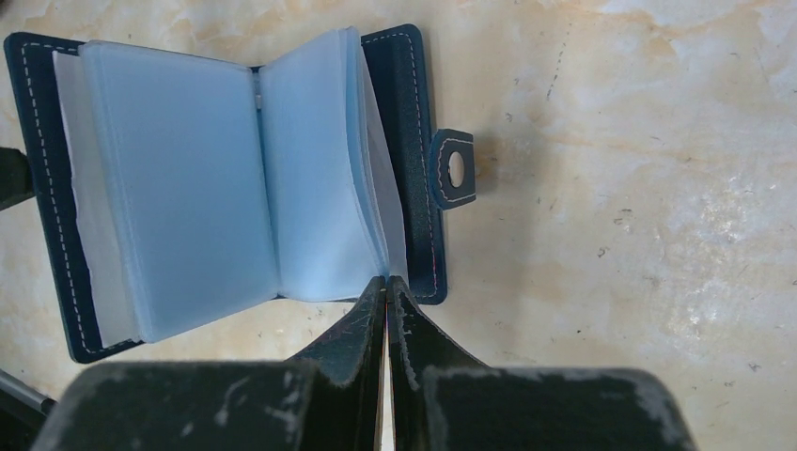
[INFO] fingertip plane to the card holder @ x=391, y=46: 64 mm
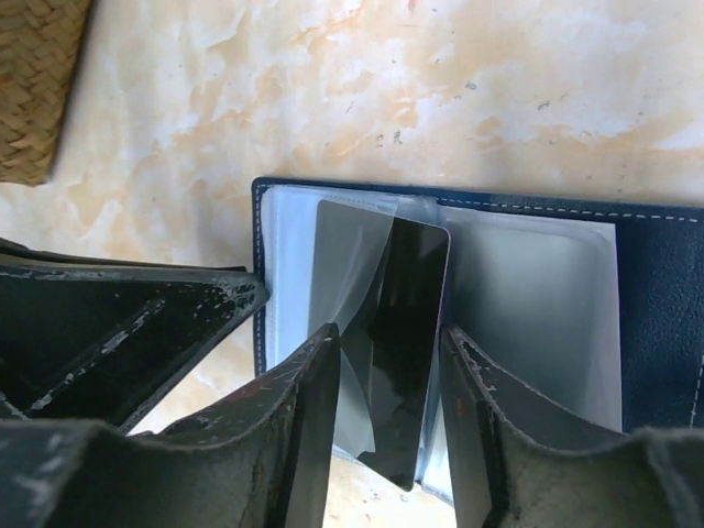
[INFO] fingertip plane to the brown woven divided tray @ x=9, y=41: 133 mm
